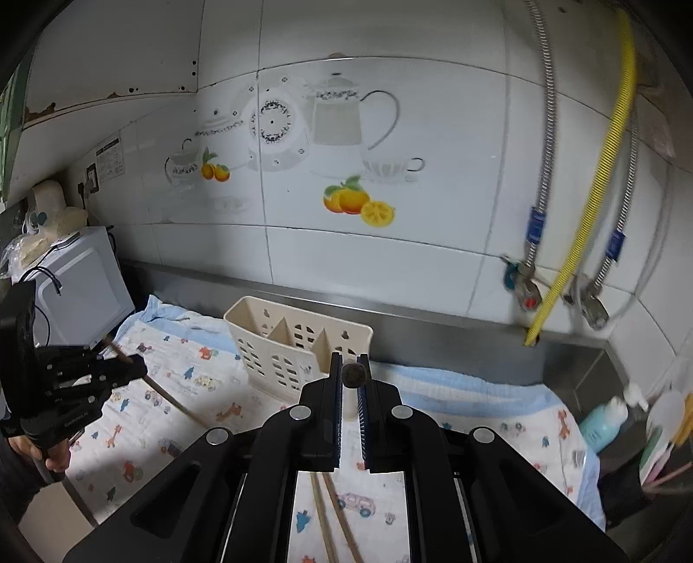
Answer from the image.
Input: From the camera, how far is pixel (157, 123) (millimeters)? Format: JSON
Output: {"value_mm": 333}
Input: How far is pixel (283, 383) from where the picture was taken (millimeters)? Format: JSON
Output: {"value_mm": 356}
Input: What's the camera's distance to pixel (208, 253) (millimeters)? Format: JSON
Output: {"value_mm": 471}
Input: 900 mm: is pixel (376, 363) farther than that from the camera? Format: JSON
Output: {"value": false}
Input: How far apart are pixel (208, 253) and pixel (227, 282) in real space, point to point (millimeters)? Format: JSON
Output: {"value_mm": 75}
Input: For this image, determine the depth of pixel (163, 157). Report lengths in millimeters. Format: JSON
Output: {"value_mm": 375}
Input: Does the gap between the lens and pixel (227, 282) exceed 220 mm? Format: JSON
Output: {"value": true}
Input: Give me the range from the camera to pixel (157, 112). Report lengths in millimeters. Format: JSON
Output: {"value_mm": 320}
